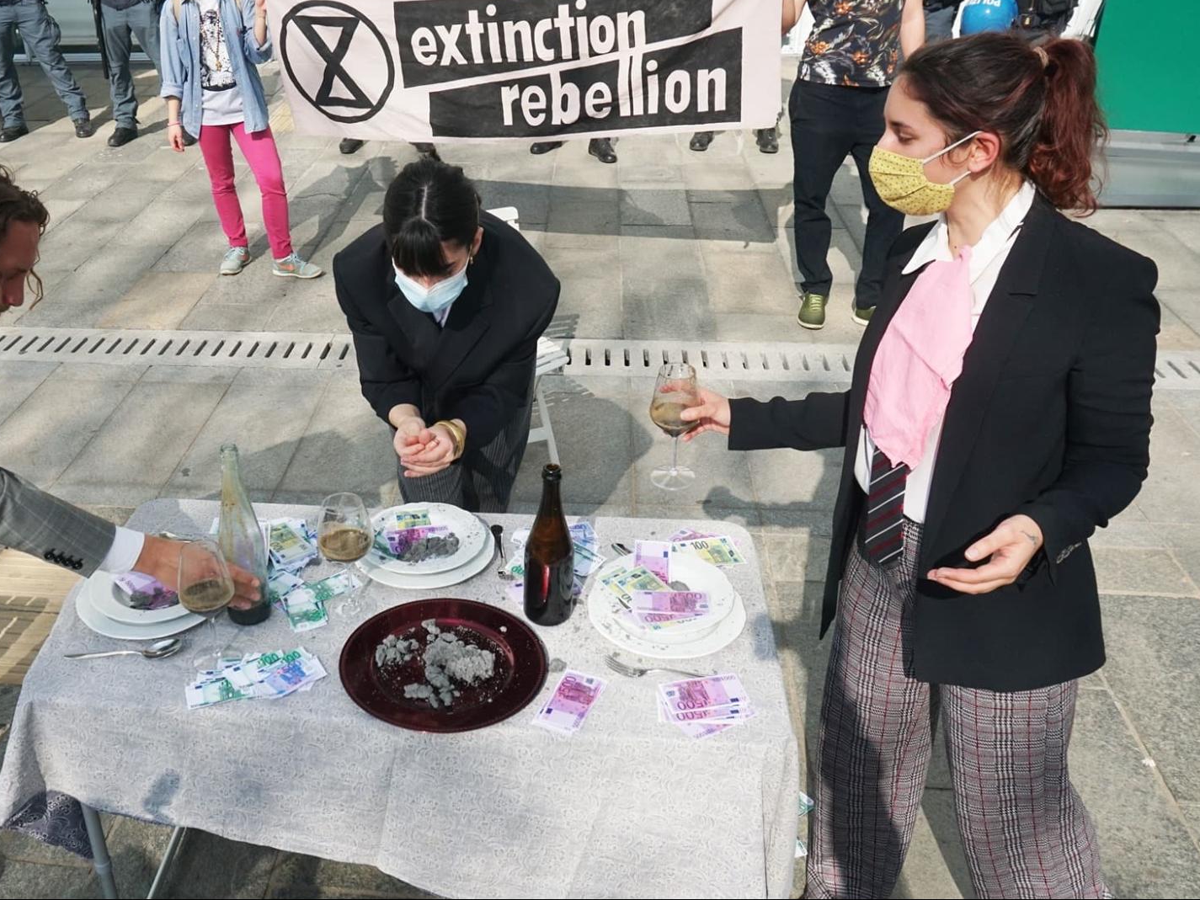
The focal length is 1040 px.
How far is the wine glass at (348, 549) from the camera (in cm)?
261.9
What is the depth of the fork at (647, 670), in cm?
231.6
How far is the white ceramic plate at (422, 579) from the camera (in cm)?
260.0
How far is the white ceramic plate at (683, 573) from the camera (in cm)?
246.7
